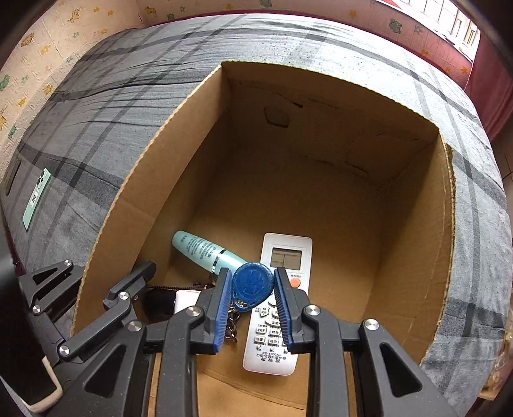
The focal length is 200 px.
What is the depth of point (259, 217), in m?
0.21
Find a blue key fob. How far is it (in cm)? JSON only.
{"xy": [252, 287], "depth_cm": 11.3}
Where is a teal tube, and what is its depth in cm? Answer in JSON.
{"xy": [205, 252], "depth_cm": 17.7}
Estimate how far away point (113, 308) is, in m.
0.10
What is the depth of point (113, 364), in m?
0.04
